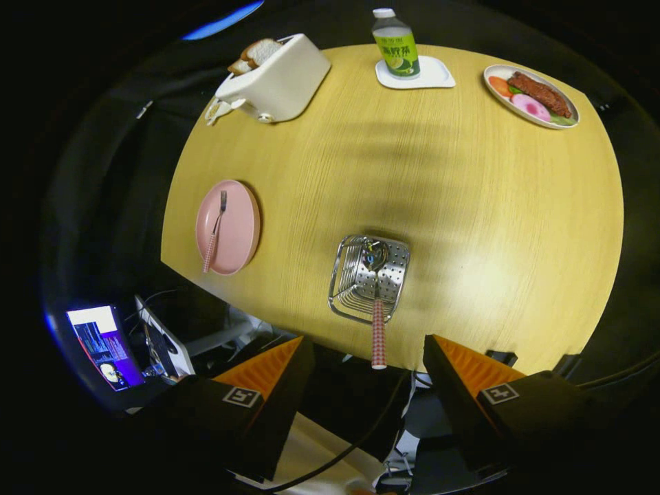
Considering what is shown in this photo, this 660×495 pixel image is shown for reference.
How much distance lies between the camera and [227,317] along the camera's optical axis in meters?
1.40

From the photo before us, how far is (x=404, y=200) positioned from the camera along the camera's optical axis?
0.30m

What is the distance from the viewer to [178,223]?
525 mm

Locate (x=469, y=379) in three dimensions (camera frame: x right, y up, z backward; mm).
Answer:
(62, -71, -72)

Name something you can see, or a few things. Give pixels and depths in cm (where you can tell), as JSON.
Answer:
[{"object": "green-labelled bottle", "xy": [396, 45]}, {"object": "pink plate", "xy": [237, 237], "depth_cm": 41.6}, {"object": "lit screen", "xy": [102, 344]}, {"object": "checked handle", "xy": [377, 330]}, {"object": "white toaster", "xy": [278, 82]}, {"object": "wire cutlery holder", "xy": [368, 276]}]

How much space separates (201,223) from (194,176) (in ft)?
0.61

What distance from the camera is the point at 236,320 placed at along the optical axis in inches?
55.10

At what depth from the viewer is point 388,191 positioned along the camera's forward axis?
30.9 cm

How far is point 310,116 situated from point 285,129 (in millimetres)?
57

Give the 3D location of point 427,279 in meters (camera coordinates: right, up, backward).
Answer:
(0.130, -0.049, -0.279)

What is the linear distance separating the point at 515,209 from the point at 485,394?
0.969 feet

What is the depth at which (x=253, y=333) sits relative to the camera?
1456 mm

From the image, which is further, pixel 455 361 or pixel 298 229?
pixel 298 229

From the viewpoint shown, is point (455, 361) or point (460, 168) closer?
point (455, 361)

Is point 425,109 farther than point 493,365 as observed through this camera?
Yes

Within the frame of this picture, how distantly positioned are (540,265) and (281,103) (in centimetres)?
51.0

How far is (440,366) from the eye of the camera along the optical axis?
0.10m

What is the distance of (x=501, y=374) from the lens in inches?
2.63
